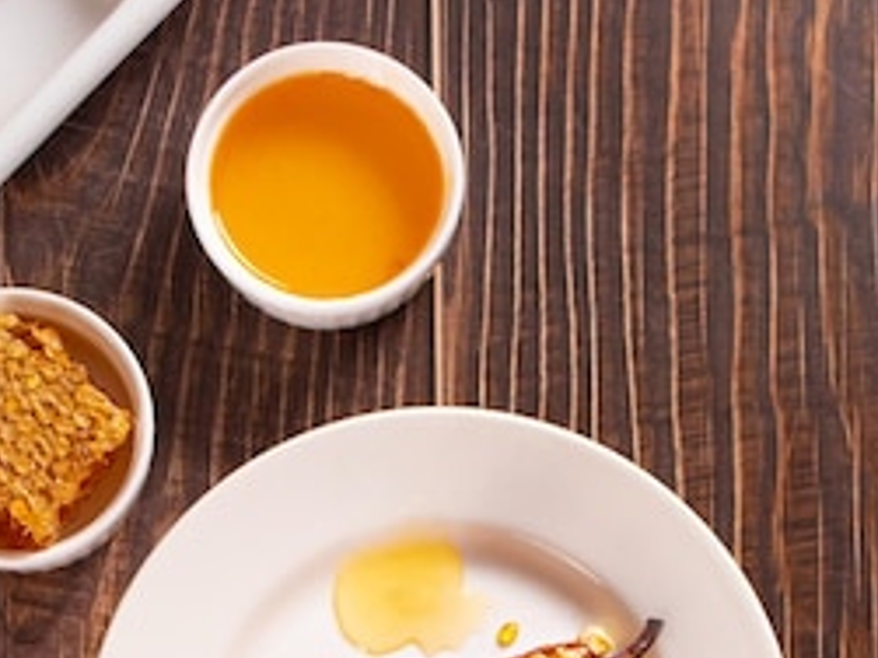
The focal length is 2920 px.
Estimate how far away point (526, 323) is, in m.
0.713
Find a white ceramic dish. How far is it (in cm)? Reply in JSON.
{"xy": [288, 649], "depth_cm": 69.2}
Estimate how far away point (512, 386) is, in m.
0.712
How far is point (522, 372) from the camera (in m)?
0.713
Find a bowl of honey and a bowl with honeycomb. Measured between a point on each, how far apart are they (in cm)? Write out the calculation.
Bowl of honey: at (327, 183), depth ≈ 70.1 cm
Bowl with honeycomb: at (12, 428), depth ≈ 68.1 cm
Offset in the image plane ≈ 9.5 cm
Depth offset = 70.1 - 68.1 = 2.0 cm
Distance = √(offset in the image plane² + depth offset²) = √(9.5² + 2.0²) = 9.7 cm
